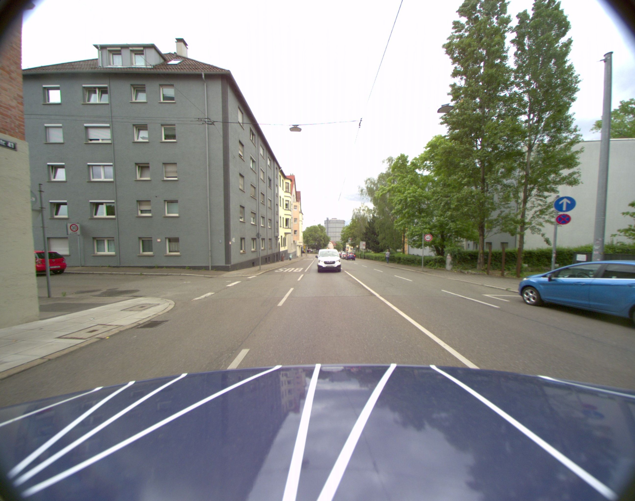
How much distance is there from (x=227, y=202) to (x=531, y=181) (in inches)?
796

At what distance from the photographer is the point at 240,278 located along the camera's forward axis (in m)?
13.9

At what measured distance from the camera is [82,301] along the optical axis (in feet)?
25.6

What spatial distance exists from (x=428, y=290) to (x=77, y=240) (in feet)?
76.0

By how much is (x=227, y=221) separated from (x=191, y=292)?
24.5 ft

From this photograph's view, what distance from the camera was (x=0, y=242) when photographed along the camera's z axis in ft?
14.9

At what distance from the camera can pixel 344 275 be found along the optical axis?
15484 mm

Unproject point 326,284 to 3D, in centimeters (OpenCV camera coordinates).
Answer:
(38, 162, 1139)

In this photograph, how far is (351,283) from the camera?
11.6 metres

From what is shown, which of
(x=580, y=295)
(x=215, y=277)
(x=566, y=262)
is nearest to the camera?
(x=580, y=295)

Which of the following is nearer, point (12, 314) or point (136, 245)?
point (12, 314)

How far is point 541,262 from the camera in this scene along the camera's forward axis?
60.4 ft

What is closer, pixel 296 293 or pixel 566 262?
pixel 296 293

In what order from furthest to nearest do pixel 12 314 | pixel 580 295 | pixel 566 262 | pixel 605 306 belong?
pixel 566 262
pixel 580 295
pixel 605 306
pixel 12 314

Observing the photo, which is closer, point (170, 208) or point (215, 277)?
point (215, 277)

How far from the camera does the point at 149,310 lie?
22.3 ft

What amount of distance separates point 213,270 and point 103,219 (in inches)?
338

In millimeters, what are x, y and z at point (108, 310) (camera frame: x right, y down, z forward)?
(-6328, 1715, 6697)

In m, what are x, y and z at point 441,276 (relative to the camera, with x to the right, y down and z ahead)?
(9.15, 1.72, 16.68)

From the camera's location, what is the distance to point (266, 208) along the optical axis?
26850 millimetres

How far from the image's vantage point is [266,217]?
27.0 metres

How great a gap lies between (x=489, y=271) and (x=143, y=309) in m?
19.3

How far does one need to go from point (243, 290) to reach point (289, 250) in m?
39.2
